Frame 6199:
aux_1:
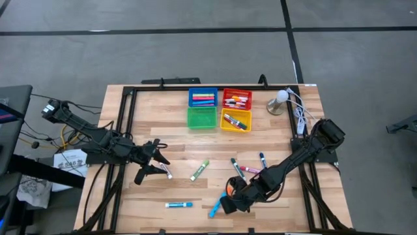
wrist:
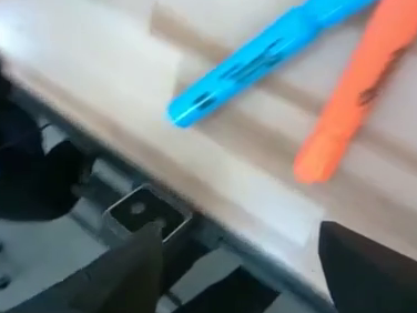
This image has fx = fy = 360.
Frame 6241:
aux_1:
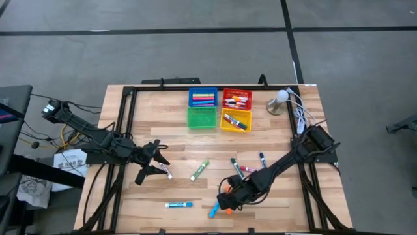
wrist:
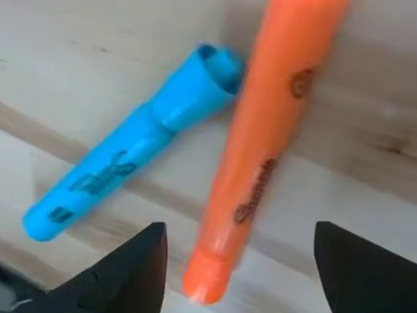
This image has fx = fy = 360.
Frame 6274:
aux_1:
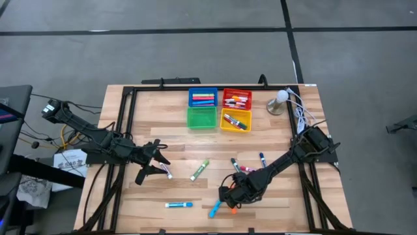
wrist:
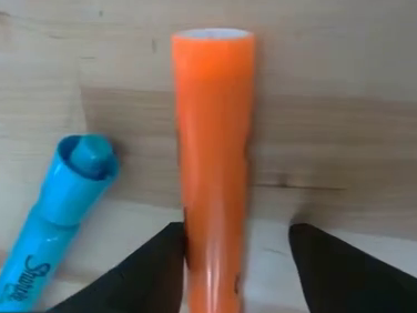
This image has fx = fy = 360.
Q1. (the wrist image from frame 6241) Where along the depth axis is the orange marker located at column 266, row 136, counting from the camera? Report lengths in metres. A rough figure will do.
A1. 0.10 m

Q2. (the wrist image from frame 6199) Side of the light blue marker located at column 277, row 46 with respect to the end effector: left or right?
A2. right

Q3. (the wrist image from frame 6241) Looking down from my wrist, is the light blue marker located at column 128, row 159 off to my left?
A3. yes

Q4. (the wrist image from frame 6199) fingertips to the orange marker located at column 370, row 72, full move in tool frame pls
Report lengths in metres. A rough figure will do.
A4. right: 0.05 m / up: 0.04 m / forward: 0.05 m

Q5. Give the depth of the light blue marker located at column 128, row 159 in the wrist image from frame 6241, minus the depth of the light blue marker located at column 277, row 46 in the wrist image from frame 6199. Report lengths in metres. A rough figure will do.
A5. -0.03 m

